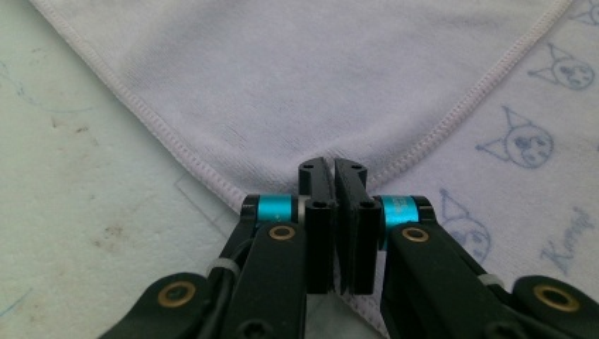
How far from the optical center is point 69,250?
0.111 metres

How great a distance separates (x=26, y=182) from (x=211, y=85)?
8.5cm

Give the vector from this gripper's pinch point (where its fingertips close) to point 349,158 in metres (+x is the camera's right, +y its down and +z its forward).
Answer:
(0.008, -0.011, -0.007)

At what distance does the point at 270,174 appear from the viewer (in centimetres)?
10.3

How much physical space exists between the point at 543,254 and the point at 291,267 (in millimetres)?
100

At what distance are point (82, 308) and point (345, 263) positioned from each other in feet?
0.295

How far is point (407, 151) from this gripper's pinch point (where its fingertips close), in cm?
3.7

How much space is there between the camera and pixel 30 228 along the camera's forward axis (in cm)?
11.6

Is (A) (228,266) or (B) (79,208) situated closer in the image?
(A) (228,266)

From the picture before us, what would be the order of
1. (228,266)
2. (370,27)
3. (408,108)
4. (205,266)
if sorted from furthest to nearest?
1. (370,27)
2. (408,108)
3. (205,266)
4. (228,266)

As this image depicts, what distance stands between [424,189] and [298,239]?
0.069 m

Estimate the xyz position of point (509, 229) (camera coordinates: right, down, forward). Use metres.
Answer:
(0.077, 0.022, 0.112)

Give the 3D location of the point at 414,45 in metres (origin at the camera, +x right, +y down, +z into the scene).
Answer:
(0.058, -0.062, 0.154)

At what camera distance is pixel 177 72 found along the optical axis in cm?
14.5

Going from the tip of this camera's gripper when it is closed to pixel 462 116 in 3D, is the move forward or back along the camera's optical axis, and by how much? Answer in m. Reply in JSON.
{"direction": "forward", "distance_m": 0.021}

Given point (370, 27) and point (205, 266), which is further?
point (370, 27)

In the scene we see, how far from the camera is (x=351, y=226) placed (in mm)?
77

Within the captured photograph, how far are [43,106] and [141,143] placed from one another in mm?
57

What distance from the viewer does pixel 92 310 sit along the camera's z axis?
0.102m

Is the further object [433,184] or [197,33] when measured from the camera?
[197,33]

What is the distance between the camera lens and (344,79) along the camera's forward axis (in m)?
0.140

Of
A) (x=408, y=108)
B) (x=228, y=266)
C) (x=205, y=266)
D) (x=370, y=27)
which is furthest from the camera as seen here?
(x=370, y=27)

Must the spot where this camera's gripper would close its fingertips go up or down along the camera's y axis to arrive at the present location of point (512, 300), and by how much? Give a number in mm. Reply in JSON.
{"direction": "down", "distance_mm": 17}

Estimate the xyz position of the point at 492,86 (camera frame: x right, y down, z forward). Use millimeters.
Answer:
(90, -39, 142)

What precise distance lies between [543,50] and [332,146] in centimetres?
12.9

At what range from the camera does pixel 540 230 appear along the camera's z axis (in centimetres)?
11.1

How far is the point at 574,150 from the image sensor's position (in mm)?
127
